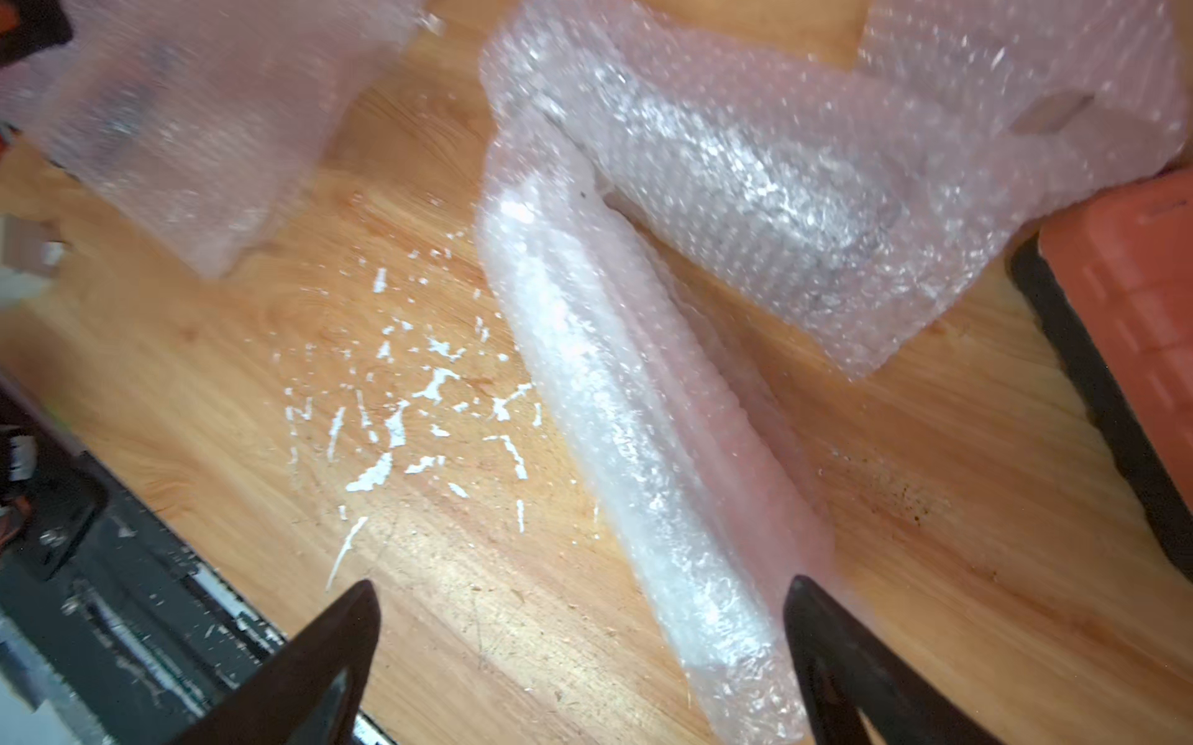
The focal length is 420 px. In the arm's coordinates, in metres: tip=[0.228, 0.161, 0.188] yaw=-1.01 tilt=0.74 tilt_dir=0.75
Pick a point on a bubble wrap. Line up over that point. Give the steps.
Bubble wrap: at (842, 190)
Spot straight below the gripper: (623, 540)
Gap right in the picture ≈ 0.100 m
Gap up in the picture ≈ 0.141 m
Picture right, in the arm's axes = (cos(yaw), sin(yaw)) = (cos(-1.01), sin(-1.01)) = (0.532, -0.847)
Picture up, in the arm's axes = (-sin(yaw), cos(yaw)) = (0.847, 0.532)
Move = gap right × picture right + gap up × picture up = 0.100 × (0.532, -0.847) + 0.141 × (0.847, 0.532) = (0.173, -0.010) m
New position = tip + move = (0.228, 0.161) + (0.173, -0.010) = (0.401, 0.151) m
Length of the move = √(0.173² + (-0.010)²) = 0.173 m
Lined up before moving (within 0.02 m)? 0.173 ≥ 0.02, so no
